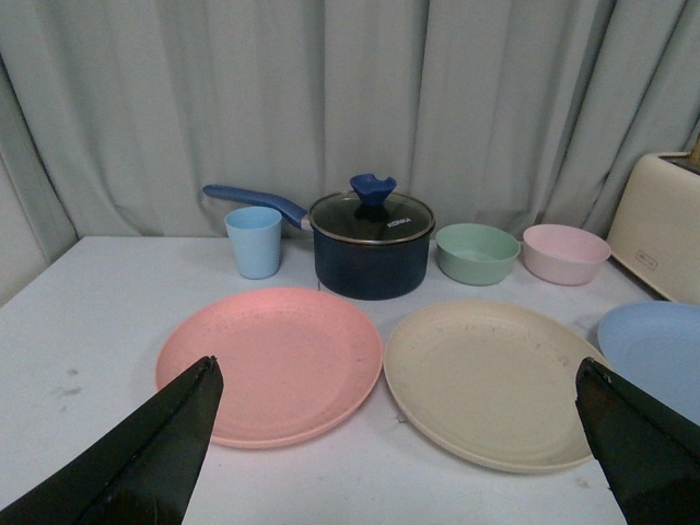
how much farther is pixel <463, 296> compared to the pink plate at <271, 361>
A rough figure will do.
118 mm.
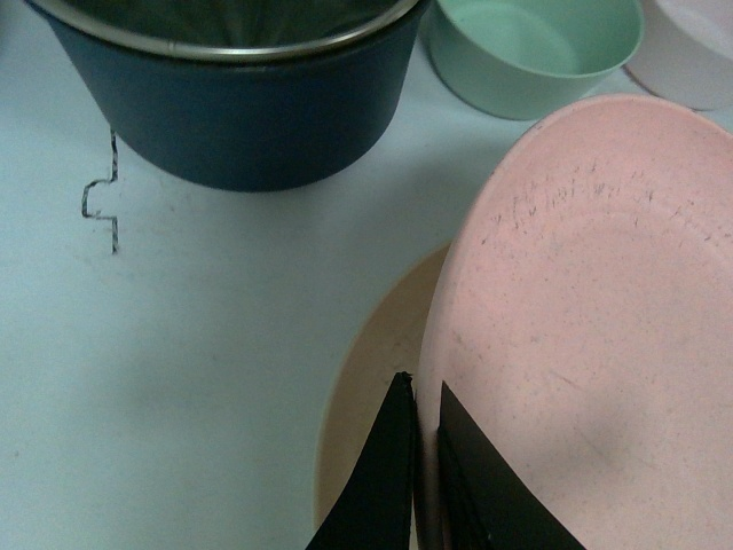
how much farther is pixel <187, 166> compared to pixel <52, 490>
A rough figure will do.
43 mm.
